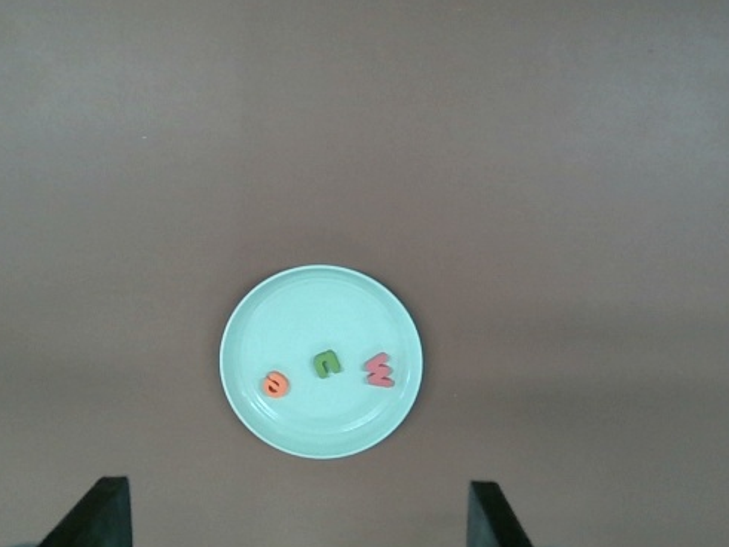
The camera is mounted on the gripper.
distance from camera to the surface at 701,125 (centimeters) = 55.3
distance from camera to the surface at 599,199 (centimeters) = 56.3
distance from camera to the surface at 695,326 (centimeters) = 58.6
distance from camera to the surface at 677,106 (centimeters) = 55.0
